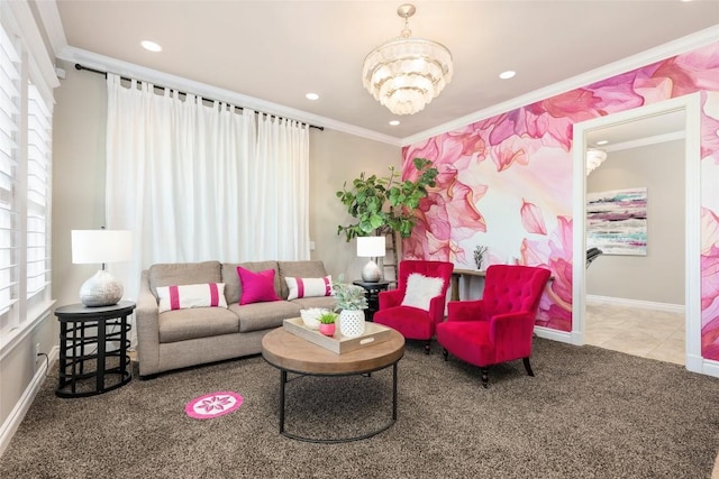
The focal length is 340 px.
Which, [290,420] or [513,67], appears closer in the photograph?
[290,420]

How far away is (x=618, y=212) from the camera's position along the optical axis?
6.06 metres

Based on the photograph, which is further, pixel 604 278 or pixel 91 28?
pixel 604 278

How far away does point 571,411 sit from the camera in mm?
2293

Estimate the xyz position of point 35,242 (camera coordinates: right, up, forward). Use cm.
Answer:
(-268, -3, 284)

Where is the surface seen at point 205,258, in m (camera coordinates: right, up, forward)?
(-1.76, -0.22, 3.92)

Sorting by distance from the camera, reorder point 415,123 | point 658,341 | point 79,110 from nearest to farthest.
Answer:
point 79,110 → point 658,341 → point 415,123

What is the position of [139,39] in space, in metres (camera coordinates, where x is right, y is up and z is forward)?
(-1.93, 1.75, 3.02)

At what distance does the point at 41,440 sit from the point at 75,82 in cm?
313

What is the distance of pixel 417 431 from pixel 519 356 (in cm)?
127

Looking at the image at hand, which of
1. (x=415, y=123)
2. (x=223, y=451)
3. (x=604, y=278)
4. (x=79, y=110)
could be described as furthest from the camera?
(x=604, y=278)

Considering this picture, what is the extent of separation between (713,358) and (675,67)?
2590mm

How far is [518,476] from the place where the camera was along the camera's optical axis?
1658mm

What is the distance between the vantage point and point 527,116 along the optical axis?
4.24 meters

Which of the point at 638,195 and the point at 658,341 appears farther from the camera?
the point at 638,195

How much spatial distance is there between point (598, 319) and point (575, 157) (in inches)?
106

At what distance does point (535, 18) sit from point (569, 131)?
5.16ft

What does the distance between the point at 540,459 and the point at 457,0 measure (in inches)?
118

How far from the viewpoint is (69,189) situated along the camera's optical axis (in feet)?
10.8

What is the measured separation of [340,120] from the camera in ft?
16.6

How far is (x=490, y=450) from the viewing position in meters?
1.86

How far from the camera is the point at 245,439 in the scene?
1.95m

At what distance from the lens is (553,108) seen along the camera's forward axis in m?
4.00
